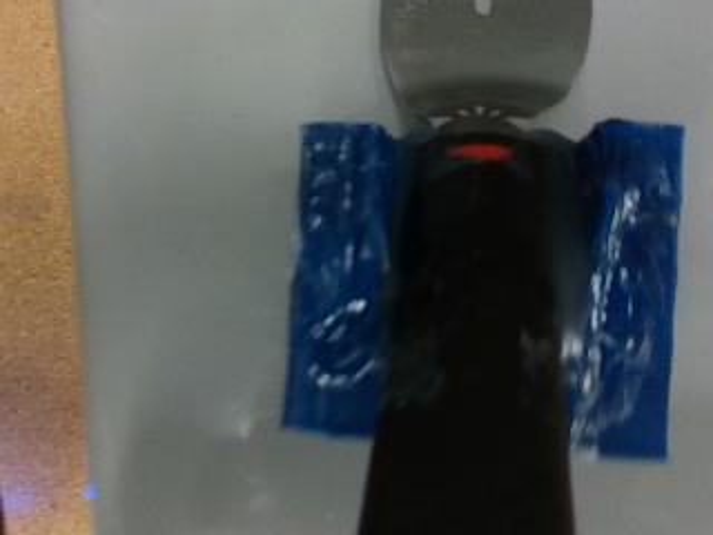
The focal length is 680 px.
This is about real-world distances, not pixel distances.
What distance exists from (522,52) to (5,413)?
370 mm

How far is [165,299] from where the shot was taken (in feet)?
0.448

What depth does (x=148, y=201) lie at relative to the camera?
0.462ft

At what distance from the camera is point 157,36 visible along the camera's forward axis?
0.148 m

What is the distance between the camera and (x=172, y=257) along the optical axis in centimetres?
13.8

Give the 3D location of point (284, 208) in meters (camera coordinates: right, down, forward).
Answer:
(-0.017, -0.012, 0.137)

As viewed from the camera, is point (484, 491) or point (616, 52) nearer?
point (484, 491)

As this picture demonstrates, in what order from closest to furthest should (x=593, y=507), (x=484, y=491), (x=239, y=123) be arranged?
1. (x=484, y=491)
2. (x=593, y=507)
3. (x=239, y=123)

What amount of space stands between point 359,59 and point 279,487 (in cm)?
8.7

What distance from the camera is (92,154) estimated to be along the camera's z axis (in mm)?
146

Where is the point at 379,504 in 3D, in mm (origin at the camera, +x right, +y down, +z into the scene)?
(1, 25, 72)

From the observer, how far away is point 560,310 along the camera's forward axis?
3.29 inches

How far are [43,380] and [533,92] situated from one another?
1.158 feet

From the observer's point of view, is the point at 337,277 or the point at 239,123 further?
the point at 239,123

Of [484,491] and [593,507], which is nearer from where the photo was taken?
[484,491]

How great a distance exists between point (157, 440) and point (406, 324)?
0.071 metres

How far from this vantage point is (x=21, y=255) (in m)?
0.409

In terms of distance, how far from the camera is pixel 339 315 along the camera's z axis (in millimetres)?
87

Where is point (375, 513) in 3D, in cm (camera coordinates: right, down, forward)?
(0.1, 2.6, 7.2)

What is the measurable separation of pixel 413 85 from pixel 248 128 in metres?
0.035

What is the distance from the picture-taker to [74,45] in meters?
0.151

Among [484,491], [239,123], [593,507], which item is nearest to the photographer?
[484,491]
